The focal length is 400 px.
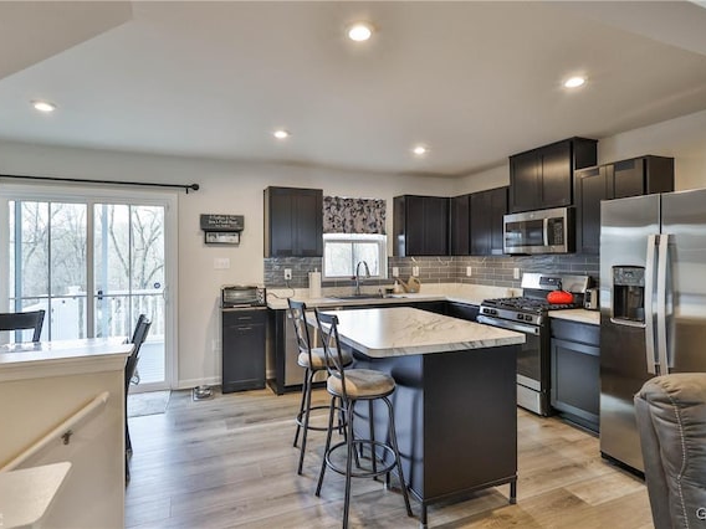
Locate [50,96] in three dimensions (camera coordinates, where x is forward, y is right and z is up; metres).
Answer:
(2.63, -2.04, 1.14)

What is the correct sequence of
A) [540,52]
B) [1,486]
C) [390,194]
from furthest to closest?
[390,194], [540,52], [1,486]

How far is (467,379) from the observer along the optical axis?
85.4 inches

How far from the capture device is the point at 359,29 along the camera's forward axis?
191 centimetres

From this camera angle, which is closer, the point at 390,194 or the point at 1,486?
the point at 1,486

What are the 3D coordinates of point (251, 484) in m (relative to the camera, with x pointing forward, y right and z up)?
(2.45, -0.63, -1.37)

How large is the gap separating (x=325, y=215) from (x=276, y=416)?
8.00 feet

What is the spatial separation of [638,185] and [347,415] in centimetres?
285

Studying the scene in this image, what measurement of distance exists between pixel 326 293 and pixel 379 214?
1272 mm

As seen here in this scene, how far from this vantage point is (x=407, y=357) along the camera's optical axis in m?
2.23

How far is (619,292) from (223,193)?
12.6ft

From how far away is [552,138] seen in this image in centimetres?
369

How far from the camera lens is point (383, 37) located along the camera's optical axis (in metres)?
2.00

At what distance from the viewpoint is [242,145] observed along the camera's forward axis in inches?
153

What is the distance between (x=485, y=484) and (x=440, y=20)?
241 cm

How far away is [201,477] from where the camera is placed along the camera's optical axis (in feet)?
8.30

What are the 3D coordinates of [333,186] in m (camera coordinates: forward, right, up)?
(4.96, -0.24, 0.97)

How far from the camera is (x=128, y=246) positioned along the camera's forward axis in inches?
163

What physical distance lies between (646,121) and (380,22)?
264cm

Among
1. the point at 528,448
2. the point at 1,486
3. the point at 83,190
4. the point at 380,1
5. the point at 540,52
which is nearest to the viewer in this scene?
the point at 1,486

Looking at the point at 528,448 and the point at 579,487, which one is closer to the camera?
the point at 579,487

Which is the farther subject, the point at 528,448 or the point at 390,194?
the point at 390,194

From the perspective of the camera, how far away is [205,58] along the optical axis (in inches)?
85.9
